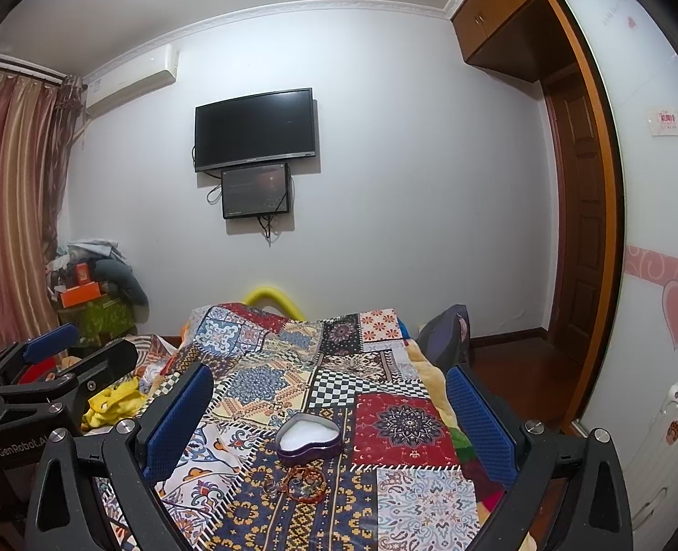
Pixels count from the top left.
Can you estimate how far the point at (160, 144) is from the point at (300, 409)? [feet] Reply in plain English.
The point at (300, 409) and the point at (160, 144) sit about 6 feet from each other.
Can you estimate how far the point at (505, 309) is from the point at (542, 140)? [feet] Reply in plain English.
The point at (542, 140) and the point at (505, 309) sit about 4 feet from each other.
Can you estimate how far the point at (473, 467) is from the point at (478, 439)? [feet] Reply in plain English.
The point at (478, 439) and the point at (473, 467) sit about 1 foot from each other.
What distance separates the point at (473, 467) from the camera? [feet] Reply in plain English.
The depth at the point at (473, 467) is 1 foot.
